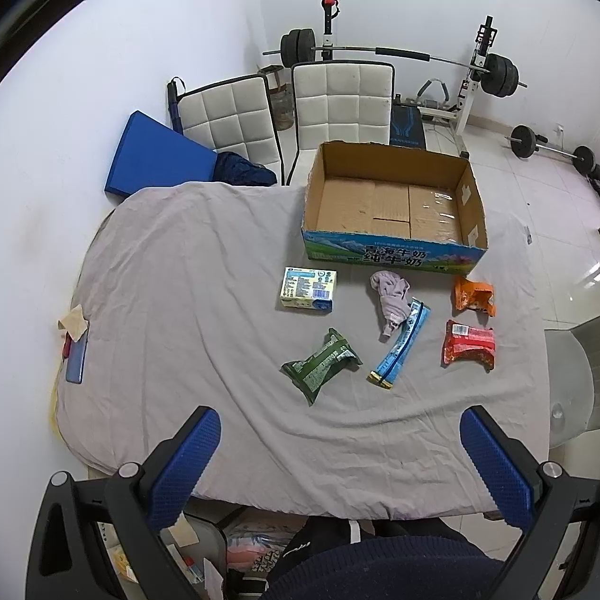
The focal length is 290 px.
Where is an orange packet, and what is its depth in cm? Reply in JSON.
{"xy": [475, 296], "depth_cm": 49.2}
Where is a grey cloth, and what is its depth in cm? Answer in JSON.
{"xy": [391, 287], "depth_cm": 48.8}
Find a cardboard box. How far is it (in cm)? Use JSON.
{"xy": [394, 206], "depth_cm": 56.1}
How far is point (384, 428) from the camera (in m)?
0.426
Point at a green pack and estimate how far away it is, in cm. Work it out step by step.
Position in the image: (312, 373)
Edges: (296, 385), (349, 344)
Size in pixels = sqrt((349 - 296)^2 + (385 - 344)^2) = 67 px
True size: about 10.6 cm
Depth = focal length * true size / size in pixels = 290 * 10.6 / 67 = 45.9 cm
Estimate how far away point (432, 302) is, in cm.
49.5
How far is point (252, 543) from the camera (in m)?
0.707
